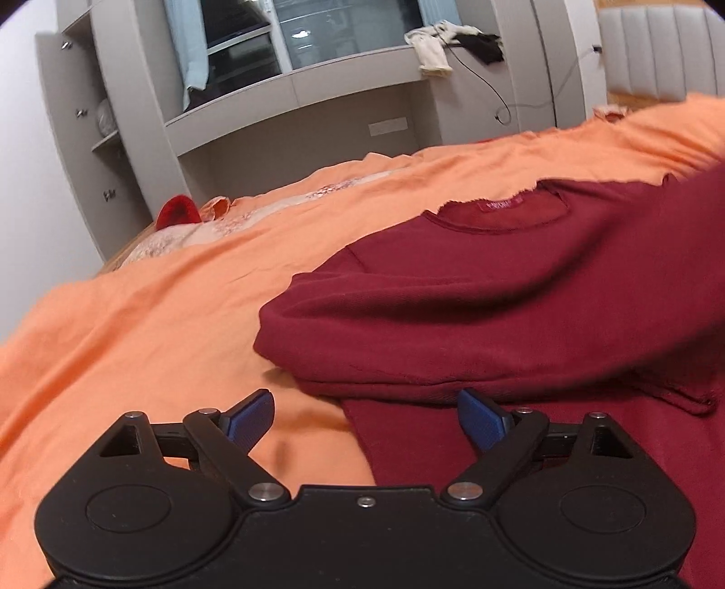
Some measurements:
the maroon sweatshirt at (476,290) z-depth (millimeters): 196
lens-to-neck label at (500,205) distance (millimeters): 339
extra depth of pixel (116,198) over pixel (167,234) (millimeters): 776
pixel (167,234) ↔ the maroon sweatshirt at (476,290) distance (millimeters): 826
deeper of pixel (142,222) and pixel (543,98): pixel (142,222)
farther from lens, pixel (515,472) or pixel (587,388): pixel (587,388)
